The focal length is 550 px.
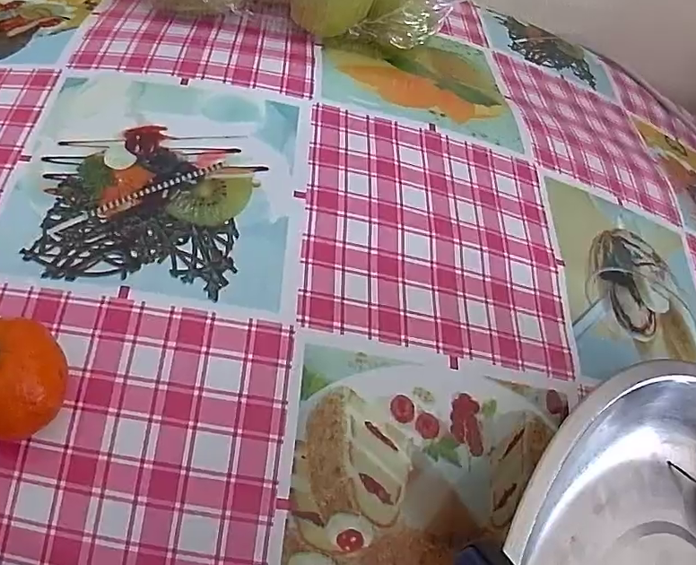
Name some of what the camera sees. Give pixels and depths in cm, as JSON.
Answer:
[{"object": "cloth", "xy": [120, 465], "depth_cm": 15.1}]

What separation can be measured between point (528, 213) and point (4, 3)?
327 mm

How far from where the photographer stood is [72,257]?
18.4 centimetres

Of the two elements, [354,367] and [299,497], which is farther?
[354,367]

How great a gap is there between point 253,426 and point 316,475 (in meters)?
0.03

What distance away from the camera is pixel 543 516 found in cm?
16.4

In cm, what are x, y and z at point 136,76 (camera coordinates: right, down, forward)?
(-9.6, -10.4, 24.2)

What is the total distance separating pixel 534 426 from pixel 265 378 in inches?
4.22

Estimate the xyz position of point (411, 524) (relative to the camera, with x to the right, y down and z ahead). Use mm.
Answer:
(24, 78, 169)

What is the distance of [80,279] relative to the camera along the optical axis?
180mm

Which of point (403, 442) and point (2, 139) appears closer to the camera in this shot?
point (403, 442)

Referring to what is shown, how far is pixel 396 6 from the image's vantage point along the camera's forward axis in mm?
270

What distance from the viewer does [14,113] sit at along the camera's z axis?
21.4cm

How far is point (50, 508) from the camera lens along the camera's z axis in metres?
0.14

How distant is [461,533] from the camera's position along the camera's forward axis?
0.17 metres

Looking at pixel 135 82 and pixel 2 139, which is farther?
pixel 135 82

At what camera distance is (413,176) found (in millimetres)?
255

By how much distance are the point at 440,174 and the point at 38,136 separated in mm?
185
